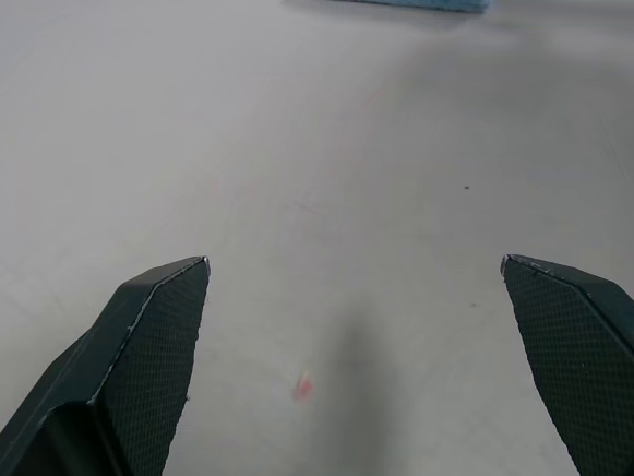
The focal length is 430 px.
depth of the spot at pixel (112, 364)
~61mm
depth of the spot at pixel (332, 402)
~135mm
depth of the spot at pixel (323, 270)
~169mm
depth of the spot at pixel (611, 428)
~65mm
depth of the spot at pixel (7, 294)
~170mm
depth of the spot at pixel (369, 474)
~122mm
